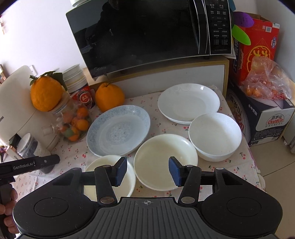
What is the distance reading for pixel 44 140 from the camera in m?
0.332

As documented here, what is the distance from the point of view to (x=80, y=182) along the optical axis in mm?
70

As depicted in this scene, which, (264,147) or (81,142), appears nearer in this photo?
(81,142)

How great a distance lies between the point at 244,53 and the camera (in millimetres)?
392

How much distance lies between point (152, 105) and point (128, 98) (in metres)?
0.101

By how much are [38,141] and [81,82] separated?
22.7 centimetres

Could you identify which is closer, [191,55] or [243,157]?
[243,157]

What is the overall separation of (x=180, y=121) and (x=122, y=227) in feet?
0.923

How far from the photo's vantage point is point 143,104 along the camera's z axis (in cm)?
41.6

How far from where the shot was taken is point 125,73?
433 mm

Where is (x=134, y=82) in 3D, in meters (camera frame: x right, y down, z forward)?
(-0.045, -0.149, 0.442)

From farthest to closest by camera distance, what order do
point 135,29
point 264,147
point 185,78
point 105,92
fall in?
1. point 264,147
2. point 185,78
3. point 105,92
4. point 135,29

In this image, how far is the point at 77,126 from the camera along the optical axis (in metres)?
0.362

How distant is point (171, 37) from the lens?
30.3 centimetres

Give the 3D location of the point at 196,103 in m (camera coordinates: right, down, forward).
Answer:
(0.138, -0.069, 0.372)

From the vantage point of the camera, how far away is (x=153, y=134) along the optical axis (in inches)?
12.93

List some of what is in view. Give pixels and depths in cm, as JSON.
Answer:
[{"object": "white speckled bowl", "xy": [215, 136], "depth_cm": 27.9}, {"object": "white plate", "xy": [188, 104], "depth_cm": 37.5}, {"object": "cherry-print table", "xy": [238, 165], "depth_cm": 21.9}, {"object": "blue patterned plate", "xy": [119, 129], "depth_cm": 36.1}]

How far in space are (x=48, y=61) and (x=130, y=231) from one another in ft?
2.317
